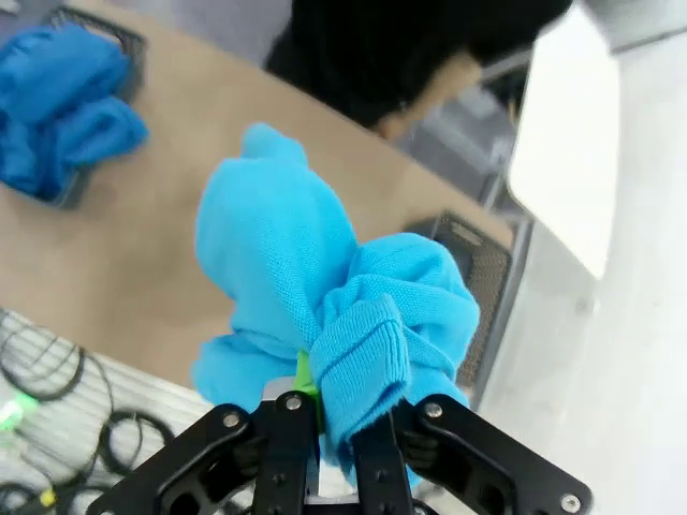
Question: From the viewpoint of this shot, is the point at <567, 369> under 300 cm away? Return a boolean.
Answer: True

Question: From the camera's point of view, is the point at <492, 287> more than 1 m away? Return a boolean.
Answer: False

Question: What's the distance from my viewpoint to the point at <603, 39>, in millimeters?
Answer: I'd estimate 1319 mm.

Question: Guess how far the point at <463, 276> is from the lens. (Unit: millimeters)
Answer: I'd estimate 875 mm.

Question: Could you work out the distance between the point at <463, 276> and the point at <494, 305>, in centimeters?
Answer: Looks like 11.8 cm.

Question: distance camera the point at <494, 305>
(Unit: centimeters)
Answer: Close to 78.2 cm.

